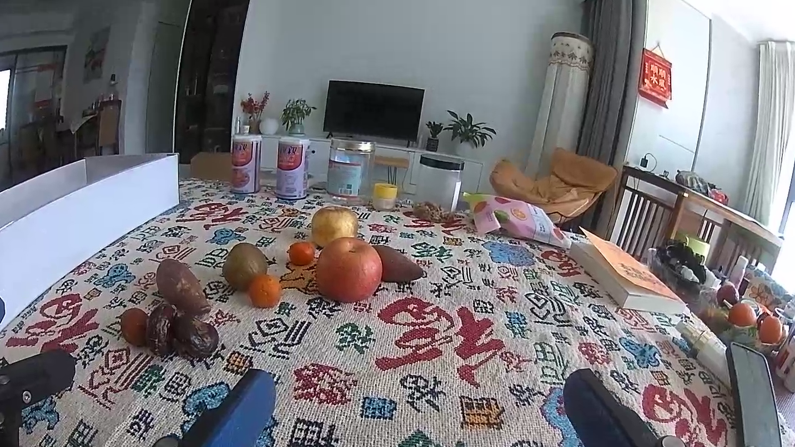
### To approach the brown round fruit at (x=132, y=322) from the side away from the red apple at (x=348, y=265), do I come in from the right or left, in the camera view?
left

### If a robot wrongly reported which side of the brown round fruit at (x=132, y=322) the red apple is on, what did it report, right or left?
left

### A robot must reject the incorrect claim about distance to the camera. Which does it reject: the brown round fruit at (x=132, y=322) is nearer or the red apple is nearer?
the red apple is nearer

